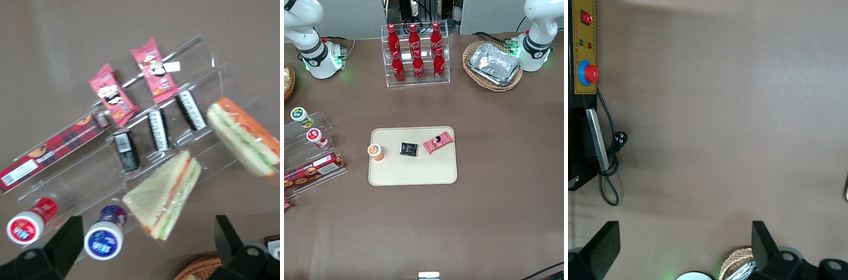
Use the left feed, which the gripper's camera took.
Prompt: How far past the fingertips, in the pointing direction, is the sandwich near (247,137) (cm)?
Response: roughly 18.4 centimeters

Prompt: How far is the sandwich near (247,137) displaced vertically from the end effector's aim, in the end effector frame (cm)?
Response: up by 3.5 centimeters

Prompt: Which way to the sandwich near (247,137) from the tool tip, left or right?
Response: right

